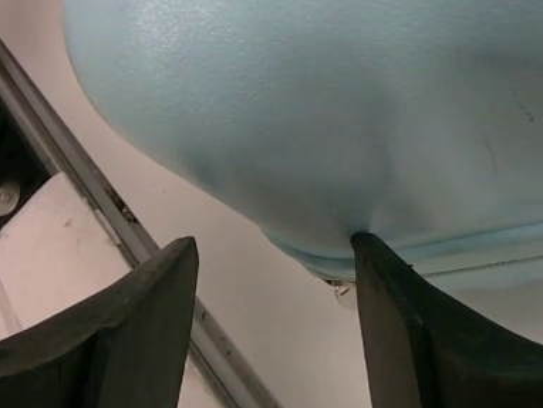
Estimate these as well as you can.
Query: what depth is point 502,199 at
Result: Around 14.4 cm
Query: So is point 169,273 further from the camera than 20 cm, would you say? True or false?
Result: False
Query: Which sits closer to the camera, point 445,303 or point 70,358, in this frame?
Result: Point 70,358
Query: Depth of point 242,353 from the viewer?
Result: Around 32.7 cm
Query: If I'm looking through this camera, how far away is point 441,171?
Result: Around 13.5 cm
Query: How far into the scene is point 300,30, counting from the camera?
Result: Around 10.9 cm
